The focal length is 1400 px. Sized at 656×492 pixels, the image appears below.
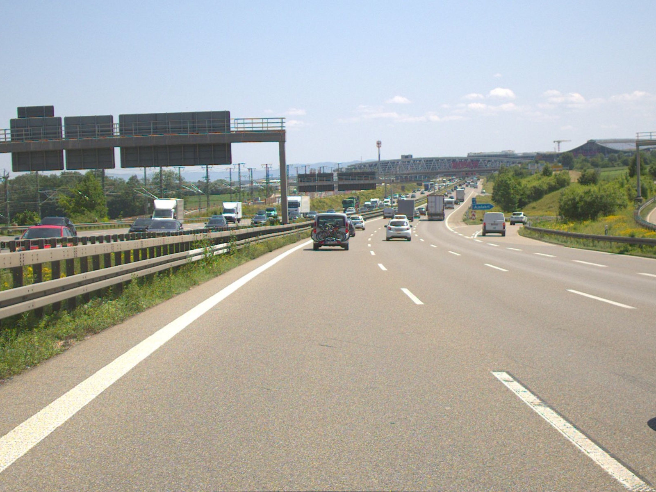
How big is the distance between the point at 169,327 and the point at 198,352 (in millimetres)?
3846

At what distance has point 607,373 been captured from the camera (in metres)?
14.7

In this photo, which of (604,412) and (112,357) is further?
(112,357)

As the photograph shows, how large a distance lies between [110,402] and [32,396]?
0.85 m

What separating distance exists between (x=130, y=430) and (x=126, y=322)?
10356mm

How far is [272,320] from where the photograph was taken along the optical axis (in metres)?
22.0

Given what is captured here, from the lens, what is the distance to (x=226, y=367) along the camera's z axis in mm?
15018

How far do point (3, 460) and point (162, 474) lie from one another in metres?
1.12

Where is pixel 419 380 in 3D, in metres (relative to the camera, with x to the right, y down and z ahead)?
(0.91, 1.33, 13.99)

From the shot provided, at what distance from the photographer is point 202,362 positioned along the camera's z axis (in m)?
15.4

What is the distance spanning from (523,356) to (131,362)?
4.61m

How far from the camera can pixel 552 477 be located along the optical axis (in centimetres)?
859

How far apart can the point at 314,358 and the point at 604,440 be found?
633 cm

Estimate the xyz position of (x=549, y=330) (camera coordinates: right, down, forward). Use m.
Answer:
(3.23, 1.23, 20.52)

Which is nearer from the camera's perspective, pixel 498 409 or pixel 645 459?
pixel 645 459

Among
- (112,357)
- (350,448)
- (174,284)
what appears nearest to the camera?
(350,448)

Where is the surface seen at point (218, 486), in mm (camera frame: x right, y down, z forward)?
(-647, 1413, 8316)

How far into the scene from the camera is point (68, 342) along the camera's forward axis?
1708cm

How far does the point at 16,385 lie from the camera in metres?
13.3

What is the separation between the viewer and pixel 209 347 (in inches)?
678

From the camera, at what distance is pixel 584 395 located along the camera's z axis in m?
12.8

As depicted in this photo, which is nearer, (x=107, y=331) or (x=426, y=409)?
(x=426, y=409)

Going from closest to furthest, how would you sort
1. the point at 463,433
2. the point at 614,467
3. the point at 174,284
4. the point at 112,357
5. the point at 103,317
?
the point at 614,467 → the point at 463,433 → the point at 112,357 → the point at 103,317 → the point at 174,284
